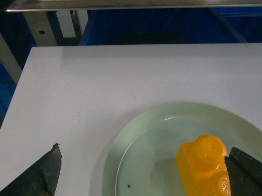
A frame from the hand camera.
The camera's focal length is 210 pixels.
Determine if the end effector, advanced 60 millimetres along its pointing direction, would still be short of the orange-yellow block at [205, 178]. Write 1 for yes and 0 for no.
0

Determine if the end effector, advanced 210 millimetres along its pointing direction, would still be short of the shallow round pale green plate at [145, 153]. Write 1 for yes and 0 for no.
0

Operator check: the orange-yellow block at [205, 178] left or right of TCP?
Looks like right.

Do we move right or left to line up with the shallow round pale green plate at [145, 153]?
The answer is right.

